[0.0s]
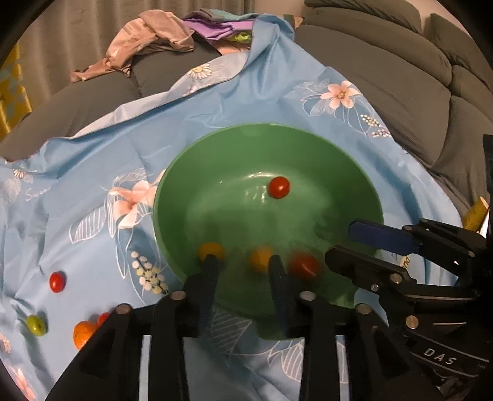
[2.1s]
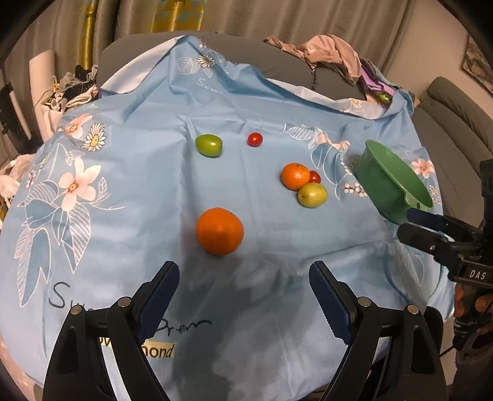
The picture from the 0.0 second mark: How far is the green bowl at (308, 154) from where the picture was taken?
0.220 m

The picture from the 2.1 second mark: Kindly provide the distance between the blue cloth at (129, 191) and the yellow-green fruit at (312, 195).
0.235 m

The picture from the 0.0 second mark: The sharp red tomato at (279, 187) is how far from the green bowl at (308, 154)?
0.056 m

